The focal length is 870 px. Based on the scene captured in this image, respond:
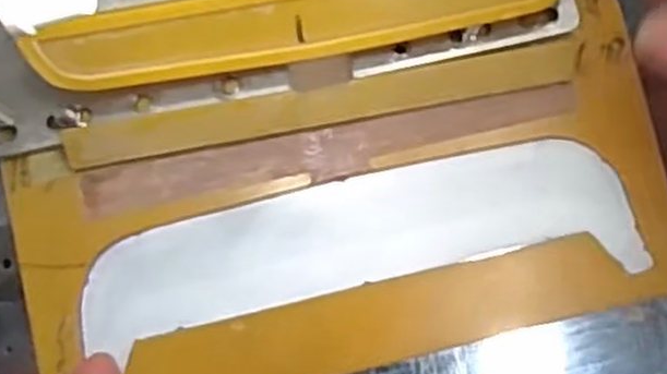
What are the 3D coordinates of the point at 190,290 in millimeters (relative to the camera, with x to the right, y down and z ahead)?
(-49, 36, 307)

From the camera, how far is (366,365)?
0.309 meters

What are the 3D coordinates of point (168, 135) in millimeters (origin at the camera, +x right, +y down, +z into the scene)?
(-55, -17, 298)

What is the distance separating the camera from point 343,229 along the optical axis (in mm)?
309

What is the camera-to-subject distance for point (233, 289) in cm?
30.7

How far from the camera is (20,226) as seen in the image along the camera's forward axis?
0.305 metres

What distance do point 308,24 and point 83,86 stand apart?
0.243ft

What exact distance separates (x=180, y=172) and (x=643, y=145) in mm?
166

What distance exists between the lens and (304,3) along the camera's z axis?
0.934ft

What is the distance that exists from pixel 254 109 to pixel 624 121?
133 mm

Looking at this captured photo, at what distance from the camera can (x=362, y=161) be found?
0.311m

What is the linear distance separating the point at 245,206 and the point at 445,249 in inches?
2.87

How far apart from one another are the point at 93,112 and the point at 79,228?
4.0cm

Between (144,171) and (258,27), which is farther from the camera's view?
(144,171)

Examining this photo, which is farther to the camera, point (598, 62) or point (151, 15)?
point (598, 62)

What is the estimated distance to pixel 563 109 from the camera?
313 mm

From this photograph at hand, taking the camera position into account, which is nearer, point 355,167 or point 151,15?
point 151,15

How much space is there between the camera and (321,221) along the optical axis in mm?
309

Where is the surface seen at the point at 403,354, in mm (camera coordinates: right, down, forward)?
(25, 59, 309)

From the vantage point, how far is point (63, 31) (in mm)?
276
